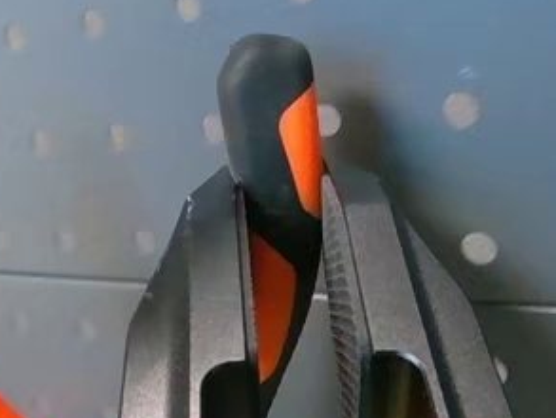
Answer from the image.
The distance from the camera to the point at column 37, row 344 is 7.7 in.
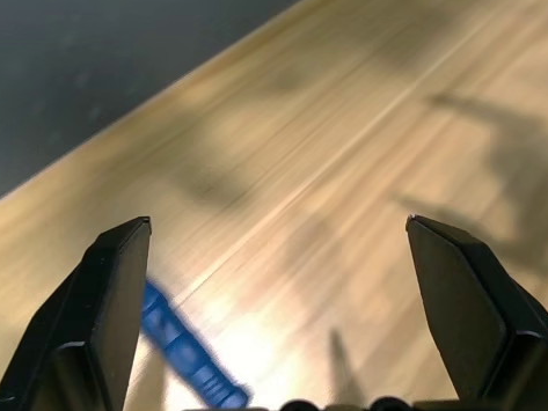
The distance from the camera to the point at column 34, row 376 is 2.7 in.
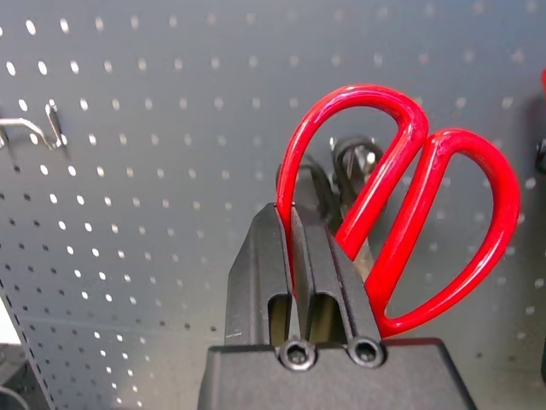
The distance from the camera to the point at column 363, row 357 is 2.6 in.
